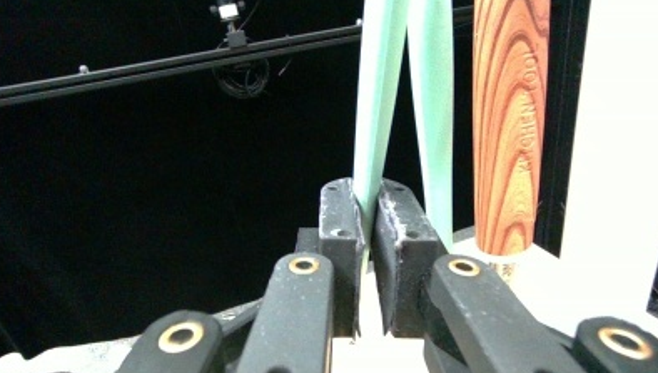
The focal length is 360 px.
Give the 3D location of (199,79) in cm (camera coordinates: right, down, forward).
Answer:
(-33.8, -28.0, 94.2)

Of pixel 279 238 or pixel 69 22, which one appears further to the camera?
pixel 279 238

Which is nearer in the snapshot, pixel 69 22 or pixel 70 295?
pixel 69 22

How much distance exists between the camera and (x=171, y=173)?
1.022m

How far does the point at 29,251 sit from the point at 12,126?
14.40 inches

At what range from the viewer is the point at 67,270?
41.84 inches

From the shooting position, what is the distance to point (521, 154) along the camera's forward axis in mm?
124

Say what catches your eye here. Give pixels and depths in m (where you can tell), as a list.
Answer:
- mint-green handle (379, 87)
- wood-grain handle (510, 112): 0.119 m

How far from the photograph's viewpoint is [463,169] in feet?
4.222

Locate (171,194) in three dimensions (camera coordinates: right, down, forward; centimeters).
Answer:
(-45.6, 2.4, 104.7)

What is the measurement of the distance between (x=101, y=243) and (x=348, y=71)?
34.49 inches

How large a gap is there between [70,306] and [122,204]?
39.3 cm

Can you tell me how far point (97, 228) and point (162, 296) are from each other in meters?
0.303

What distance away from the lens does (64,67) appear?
0.854 m

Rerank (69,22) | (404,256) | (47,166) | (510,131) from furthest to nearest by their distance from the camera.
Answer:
(47,166) → (69,22) → (510,131) → (404,256)

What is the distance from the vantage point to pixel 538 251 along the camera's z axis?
574mm

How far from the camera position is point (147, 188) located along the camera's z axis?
3.353ft

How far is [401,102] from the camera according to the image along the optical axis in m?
1.108
